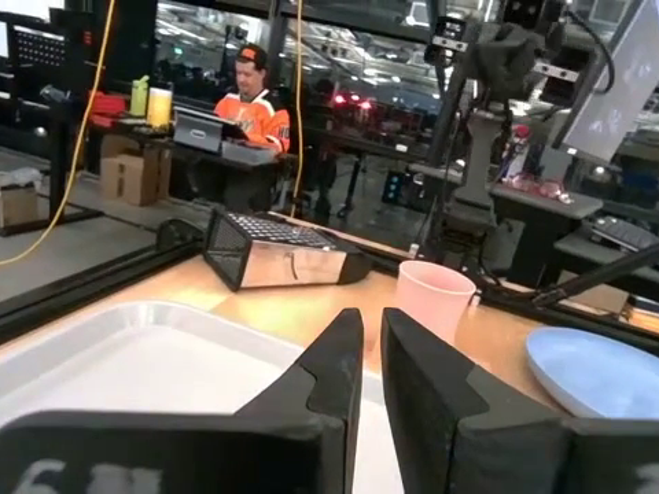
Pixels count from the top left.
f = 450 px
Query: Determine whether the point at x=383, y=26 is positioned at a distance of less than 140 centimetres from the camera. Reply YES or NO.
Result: NO
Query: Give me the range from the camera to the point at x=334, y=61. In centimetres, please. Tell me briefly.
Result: The point at x=334, y=61 sits 336.8 centimetres from the camera.
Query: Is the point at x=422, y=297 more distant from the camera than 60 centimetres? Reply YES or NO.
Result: NO
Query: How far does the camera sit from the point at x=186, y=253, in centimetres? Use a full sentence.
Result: The camera sees the point at x=186, y=253 at a depth of 63.9 centimetres.
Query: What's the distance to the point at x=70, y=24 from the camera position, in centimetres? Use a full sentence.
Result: From the lens, the point at x=70, y=24 is about 194.8 centimetres away.
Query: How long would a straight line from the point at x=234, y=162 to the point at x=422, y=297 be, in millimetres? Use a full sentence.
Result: The direct distance between the point at x=234, y=162 and the point at x=422, y=297 works out to 1757 millimetres.
